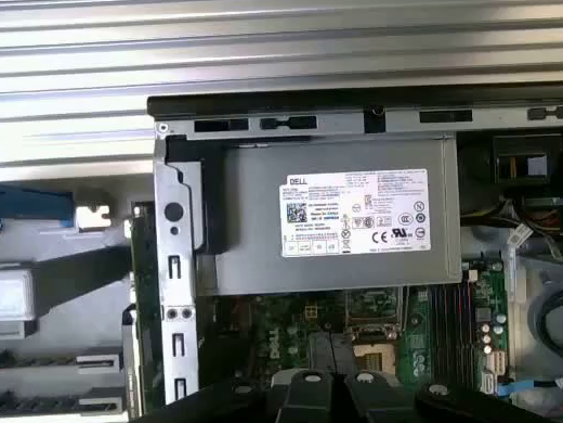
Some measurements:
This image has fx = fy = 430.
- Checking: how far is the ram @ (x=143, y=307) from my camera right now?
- 0.308 meters.
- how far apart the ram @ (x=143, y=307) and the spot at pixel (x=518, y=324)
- 0.319 meters.
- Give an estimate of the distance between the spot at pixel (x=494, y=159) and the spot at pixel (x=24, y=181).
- 0.378 meters.
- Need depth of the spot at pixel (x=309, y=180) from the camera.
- 0.223 meters.
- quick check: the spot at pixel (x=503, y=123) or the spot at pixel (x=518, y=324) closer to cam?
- The spot at pixel (x=503, y=123).
